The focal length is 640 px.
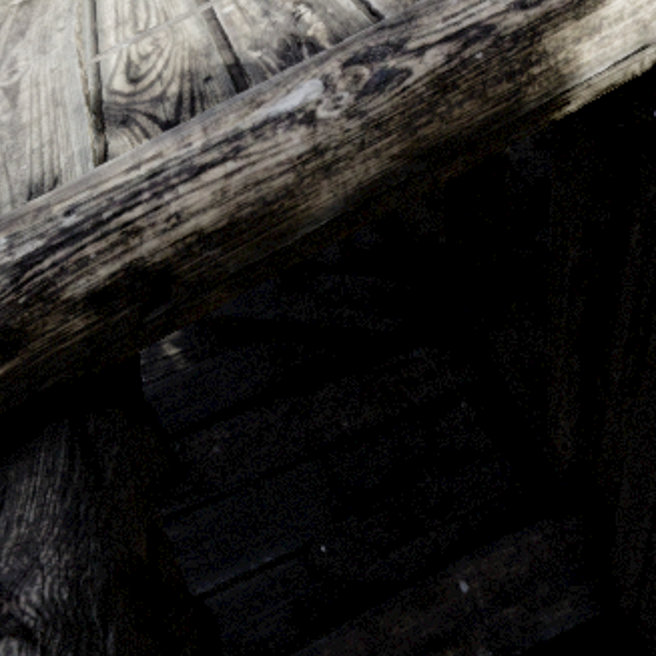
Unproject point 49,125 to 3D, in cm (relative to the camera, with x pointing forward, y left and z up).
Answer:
(193, 80, 60)

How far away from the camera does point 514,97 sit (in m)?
1.38

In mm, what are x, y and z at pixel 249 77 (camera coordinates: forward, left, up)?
(1769, 214, 714)

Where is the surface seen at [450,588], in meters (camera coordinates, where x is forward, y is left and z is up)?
(3.30, -0.62, -1.24)

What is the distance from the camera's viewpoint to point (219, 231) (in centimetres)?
140

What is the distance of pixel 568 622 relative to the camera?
3.05 m

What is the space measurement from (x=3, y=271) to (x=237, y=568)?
282cm

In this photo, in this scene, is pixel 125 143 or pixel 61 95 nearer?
pixel 125 143

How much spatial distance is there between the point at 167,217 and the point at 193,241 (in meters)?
0.07

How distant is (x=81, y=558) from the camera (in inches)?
57.8

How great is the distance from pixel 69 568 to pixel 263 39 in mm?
1448

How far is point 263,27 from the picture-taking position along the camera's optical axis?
6.38 ft

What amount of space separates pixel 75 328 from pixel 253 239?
41 centimetres

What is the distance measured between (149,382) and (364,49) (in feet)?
12.8

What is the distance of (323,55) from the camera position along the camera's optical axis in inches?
54.8

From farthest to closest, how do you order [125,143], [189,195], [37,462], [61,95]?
1. [61,95]
2. [125,143]
3. [37,462]
4. [189,195]

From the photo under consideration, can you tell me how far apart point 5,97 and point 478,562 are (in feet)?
9.44

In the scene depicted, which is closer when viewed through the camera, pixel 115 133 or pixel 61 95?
pixel 115 133

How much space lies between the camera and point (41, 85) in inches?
84.7

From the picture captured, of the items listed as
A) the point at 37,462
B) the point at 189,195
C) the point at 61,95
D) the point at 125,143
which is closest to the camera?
the point at 189,195

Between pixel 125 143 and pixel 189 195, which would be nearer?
pixel 189 195

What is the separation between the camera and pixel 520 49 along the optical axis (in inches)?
51.8

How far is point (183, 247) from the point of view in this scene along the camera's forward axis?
1.41 meters
